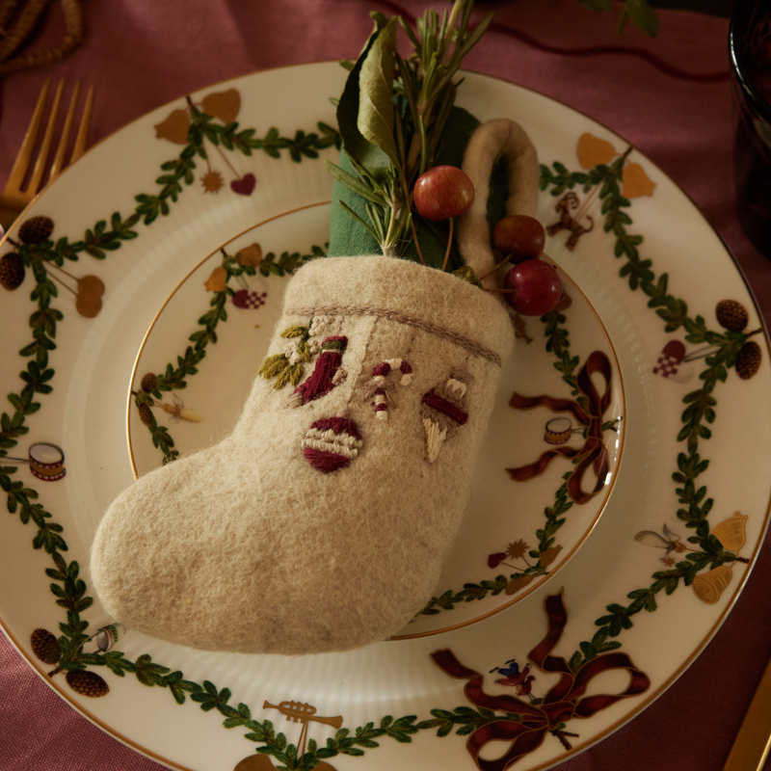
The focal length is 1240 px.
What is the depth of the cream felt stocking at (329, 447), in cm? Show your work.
Opposite edges: (385, 255), (225, 649)
Physical span ~ 12.2 cm
Apparent span = sqrt((385 - 225)**2 + (649 - 255)**2) = 425 px
Depth = focal length * physical span / apparent span = 1240 * 12.2 / 425 = 35.6 cm
